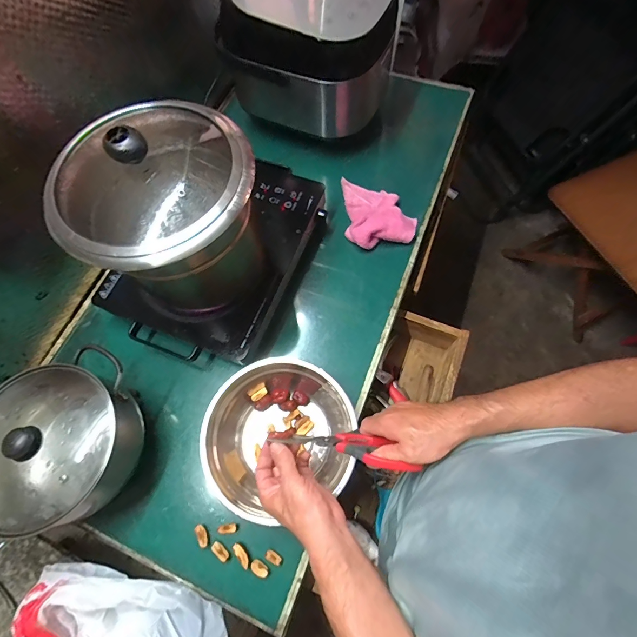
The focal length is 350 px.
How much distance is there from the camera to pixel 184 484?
56.2 cm

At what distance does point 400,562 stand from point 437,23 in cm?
188.6

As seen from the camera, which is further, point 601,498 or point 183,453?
point 183,453

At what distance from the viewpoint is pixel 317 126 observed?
791 mm

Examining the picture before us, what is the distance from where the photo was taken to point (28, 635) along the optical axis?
1.540ft

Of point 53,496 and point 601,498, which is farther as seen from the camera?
point 53,496

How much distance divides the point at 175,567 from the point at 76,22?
2.822ft

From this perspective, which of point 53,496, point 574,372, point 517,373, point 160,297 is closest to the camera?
point 574,372

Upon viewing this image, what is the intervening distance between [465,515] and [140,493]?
50.2cm

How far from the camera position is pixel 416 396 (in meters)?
0.761

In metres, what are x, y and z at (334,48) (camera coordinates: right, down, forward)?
(0.029, -0.498, 0.640)

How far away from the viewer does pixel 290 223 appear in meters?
0.672

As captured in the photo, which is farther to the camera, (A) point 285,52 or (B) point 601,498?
(A) point 285,52

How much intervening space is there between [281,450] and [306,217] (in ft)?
1.436

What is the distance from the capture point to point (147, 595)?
1.637 feet

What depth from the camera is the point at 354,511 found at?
0.692 m

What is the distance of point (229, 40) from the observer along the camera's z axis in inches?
26.99

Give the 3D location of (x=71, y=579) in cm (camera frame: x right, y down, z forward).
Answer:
(-36.5, 38.4, 51.1)

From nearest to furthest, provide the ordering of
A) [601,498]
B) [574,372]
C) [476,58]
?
[601,498], [574,372], [476,58]

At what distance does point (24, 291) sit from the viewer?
0.613 m

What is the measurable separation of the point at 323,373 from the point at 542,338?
1440 mm

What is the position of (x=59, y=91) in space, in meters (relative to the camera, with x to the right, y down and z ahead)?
(-0.411, -0.361, 0.551)

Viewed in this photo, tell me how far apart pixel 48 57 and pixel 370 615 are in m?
0.839
